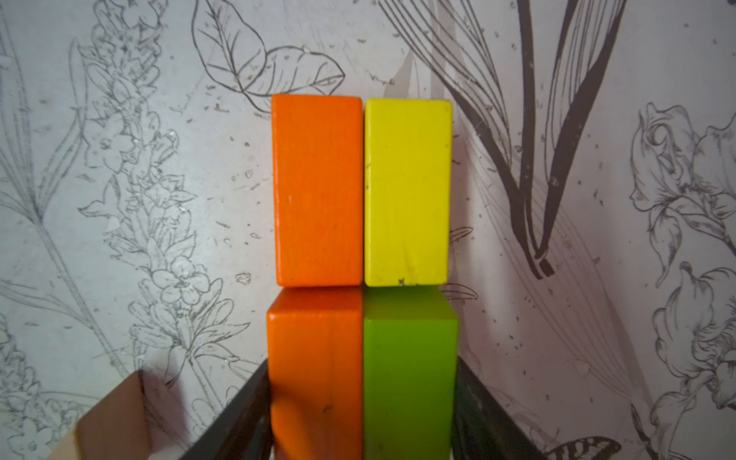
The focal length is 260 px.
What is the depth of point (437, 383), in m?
0.082
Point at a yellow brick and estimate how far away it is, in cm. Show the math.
Pixel: (408, 191)
Endpoints: (364, 192), (449, 194)
Apparent span = sqrt((449 - 364)^2 + (194 - 192)^2) = 85 px
Actual span ≈ 2.9 cm
Depth = focal length * actual span / apparent span = 260 * 2.9 / 85 = 8.9 cm
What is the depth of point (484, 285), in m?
0.126
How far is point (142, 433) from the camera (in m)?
0.117
